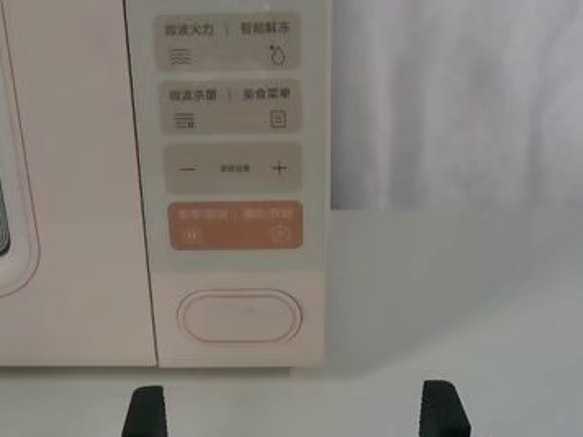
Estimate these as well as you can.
End to end, the button at x=215, y=316 spans about 5.6 centimeters.
